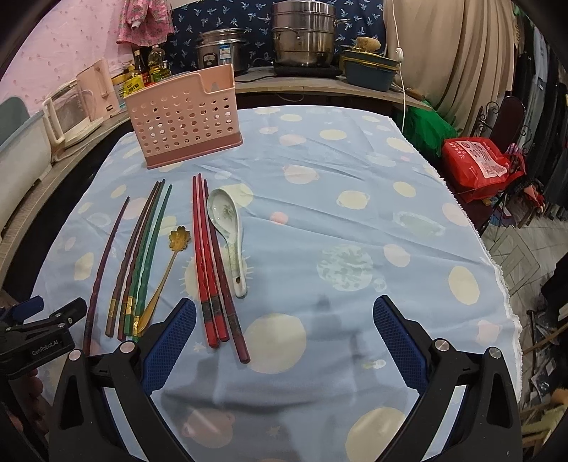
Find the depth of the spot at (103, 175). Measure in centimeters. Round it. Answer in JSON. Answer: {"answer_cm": 34}
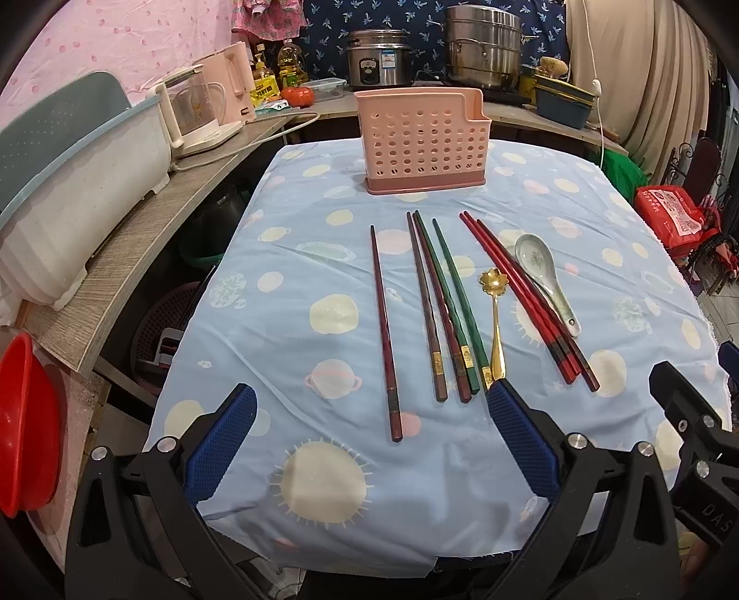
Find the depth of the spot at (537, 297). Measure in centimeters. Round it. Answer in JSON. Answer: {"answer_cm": 24}
